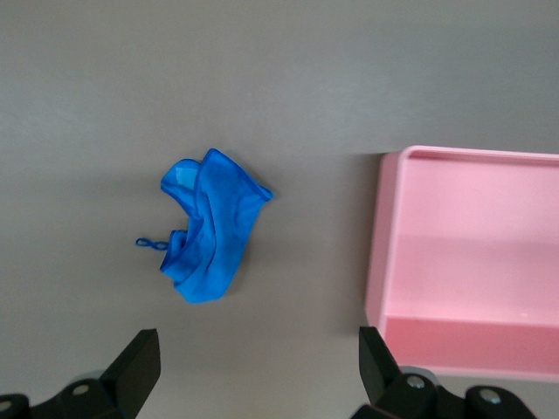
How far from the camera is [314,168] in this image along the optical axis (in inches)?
16.28

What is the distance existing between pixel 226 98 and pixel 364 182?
0.19 m

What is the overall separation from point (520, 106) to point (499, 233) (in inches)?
6.02

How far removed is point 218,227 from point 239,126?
0.409 ft

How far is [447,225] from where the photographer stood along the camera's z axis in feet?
1.38

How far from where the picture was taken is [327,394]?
0.48m

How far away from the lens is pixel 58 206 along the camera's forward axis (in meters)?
0.43

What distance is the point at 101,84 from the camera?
39.8 cm

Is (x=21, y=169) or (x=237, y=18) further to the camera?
(x=21, y=169)

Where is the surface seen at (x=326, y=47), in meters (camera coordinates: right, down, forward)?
(0.051, -0.187, 0.385)

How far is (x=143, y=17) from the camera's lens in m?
0.38

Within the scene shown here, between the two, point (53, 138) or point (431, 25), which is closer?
point (431, 25)

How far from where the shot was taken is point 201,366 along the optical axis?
1.551 feet

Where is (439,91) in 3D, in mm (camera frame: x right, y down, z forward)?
(184, -140, 391)

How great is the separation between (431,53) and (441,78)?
3.1cm

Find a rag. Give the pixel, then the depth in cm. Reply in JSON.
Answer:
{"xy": [216, 232], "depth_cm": 41.1}

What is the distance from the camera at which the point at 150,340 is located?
0.14m

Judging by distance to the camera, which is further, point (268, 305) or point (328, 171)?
point (268, 305)
